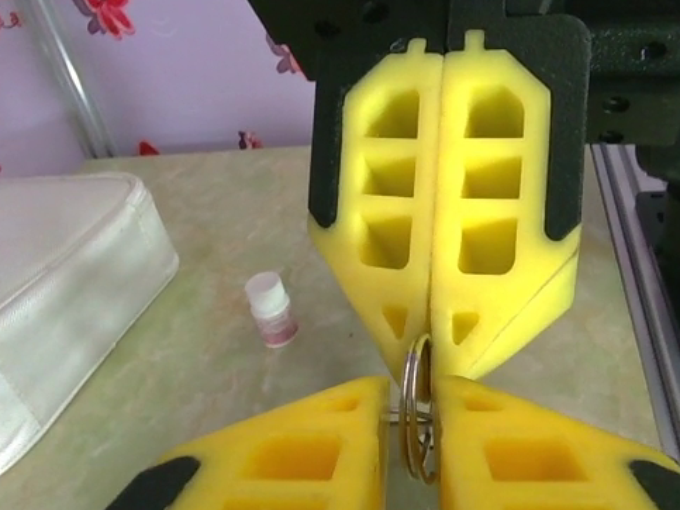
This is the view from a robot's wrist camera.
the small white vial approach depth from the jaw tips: 23.4 cm
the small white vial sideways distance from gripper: left 10.1 cm
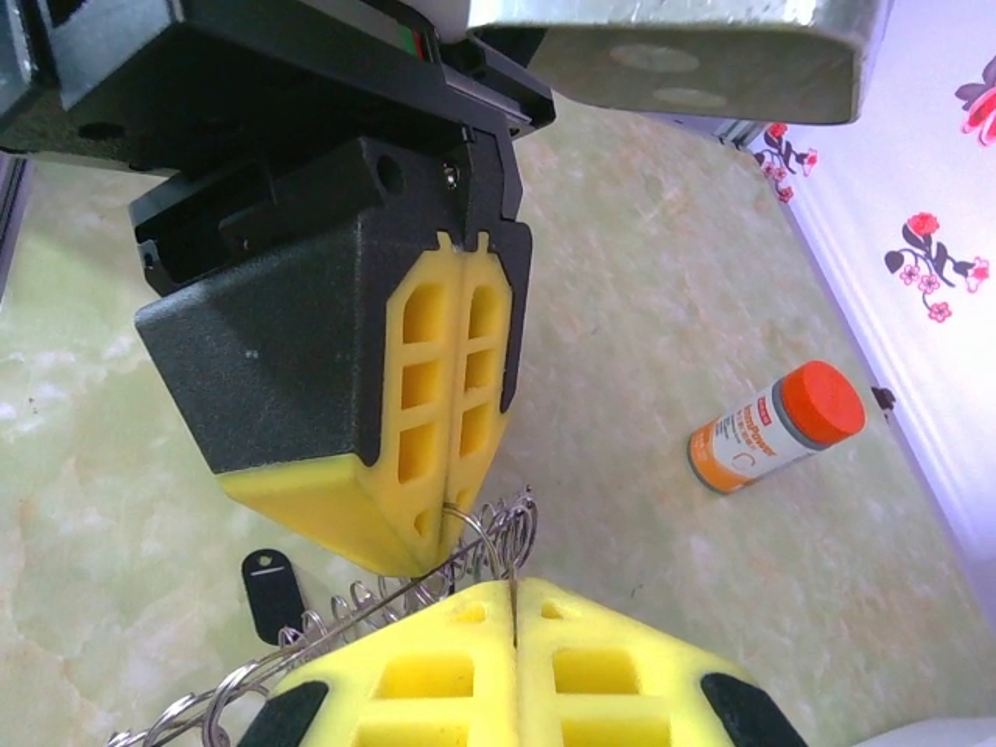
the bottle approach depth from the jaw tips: 25.0 cm
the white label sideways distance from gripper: right 16.2 cm
